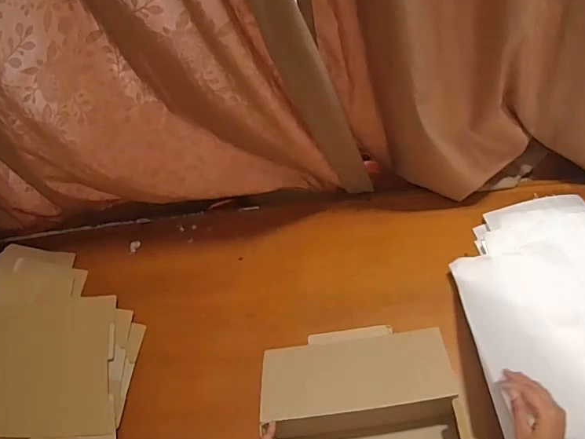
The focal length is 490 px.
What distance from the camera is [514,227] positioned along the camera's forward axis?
0.80 metres

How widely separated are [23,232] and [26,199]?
0.11 metres

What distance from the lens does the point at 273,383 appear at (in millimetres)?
665

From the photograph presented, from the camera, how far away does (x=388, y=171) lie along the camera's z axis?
3.189ft

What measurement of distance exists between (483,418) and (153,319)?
23.22 inches

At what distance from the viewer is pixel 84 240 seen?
1.01 meters

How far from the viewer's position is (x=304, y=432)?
62.0 cm

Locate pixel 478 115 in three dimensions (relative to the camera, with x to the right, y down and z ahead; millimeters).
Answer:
(301, -177, 749)

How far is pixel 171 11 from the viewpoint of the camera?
1.953ft

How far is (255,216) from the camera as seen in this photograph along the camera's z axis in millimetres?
968

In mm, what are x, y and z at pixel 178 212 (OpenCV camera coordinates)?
(-256, -17, 1063)

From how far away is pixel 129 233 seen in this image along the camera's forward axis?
1.01m

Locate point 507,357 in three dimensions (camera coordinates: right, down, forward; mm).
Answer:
(307, 202, 633)

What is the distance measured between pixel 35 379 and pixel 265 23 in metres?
0.71

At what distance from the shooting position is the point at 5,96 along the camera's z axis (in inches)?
25.55
